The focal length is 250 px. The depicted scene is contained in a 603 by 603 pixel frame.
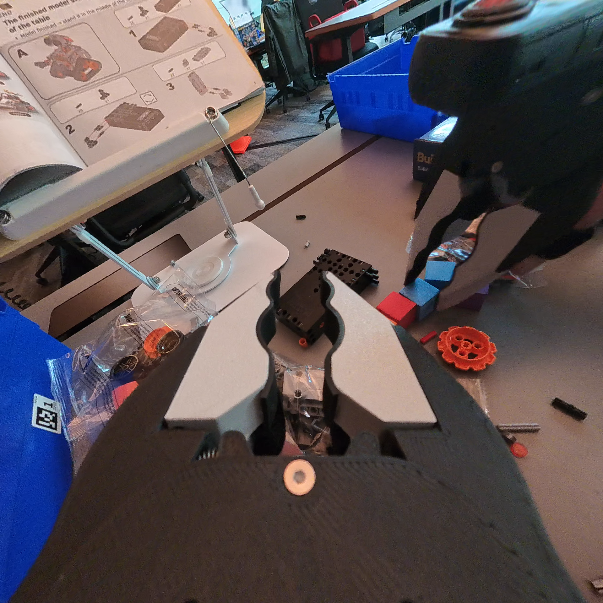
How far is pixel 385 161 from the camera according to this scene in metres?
0.448

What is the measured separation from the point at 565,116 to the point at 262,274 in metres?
0.291

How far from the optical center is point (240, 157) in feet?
9.544

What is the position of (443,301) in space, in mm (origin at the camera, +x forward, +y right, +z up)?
(212, 119, 0)

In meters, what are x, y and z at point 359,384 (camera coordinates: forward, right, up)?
(0.072, 0.017, -0.024)

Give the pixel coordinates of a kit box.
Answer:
(427, 160)

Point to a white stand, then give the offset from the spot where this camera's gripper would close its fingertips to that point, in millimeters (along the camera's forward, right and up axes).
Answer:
(228, 261), offset (225, -109, 45)

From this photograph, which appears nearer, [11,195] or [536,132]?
[536,132]

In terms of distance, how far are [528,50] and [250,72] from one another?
0.868ft

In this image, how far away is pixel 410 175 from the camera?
1.314ft

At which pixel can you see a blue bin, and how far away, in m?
(368, 98), 0.483 m

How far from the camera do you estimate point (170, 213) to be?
131.0 centimetres

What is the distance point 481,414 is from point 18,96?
361 mm

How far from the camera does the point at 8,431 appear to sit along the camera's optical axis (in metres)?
0.208

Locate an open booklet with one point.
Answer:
(98, 65)

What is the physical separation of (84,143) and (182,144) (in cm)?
7.9

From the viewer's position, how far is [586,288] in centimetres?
21.7

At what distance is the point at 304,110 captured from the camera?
3347mm

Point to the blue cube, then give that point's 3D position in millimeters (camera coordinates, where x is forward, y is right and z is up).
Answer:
(421, 293), at (232, 109, 7)

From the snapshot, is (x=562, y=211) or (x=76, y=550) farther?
(x=562, y=211)

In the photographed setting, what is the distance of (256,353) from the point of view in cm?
8.2

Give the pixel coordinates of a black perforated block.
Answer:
(339,270)

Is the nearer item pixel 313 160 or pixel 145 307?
pixel 145 307
